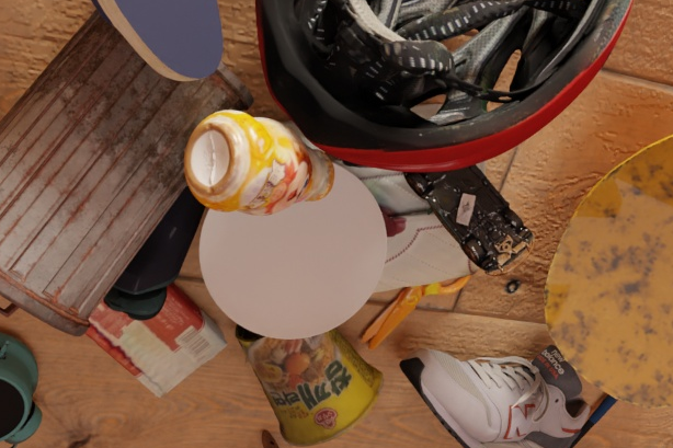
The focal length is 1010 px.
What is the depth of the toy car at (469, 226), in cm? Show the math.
Edge pixels: (420, 173), (499, 271)
Real span ≈ 9.2 cm
Apparent span = √((499 − 420)² + (271 − 173)²) = 126 px
Depth = focal length × real span / apparent span = 1010 × 9.2 / 126 = 73.7 cm
